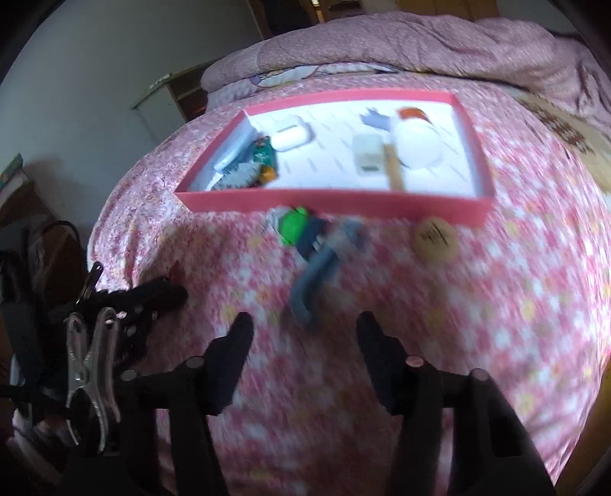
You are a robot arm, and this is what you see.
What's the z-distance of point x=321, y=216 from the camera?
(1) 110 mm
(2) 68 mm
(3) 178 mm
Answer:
(3)
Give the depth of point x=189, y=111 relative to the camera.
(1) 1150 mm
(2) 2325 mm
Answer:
(1)
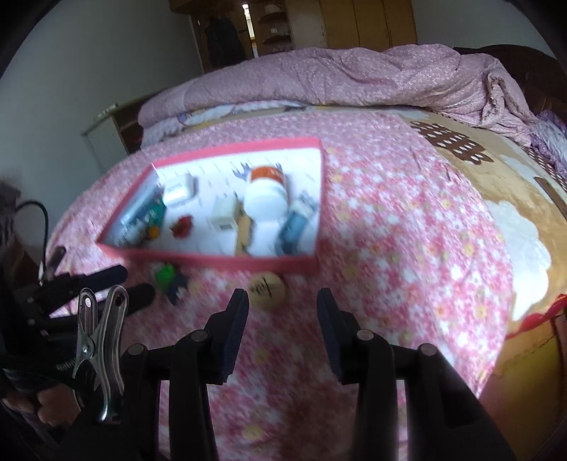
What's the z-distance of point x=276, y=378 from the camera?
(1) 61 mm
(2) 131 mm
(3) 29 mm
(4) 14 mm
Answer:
(2)
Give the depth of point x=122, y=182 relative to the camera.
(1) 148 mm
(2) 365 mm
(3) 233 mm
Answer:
(2)
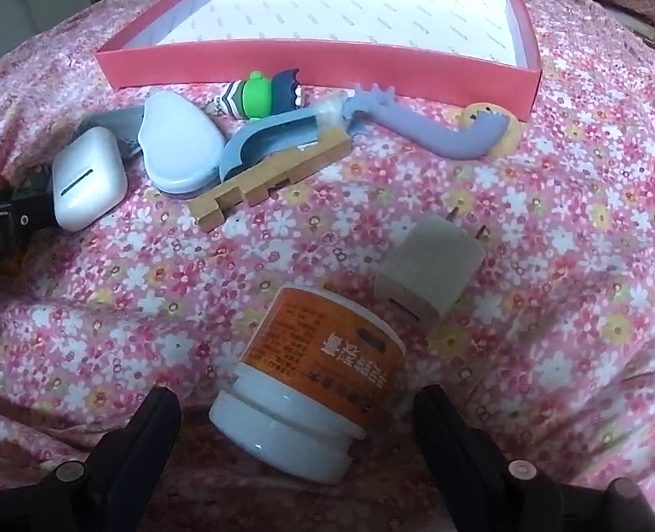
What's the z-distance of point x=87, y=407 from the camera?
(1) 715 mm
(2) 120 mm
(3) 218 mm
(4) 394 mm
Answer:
(2)
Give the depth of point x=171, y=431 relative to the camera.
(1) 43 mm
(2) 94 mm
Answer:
(2)
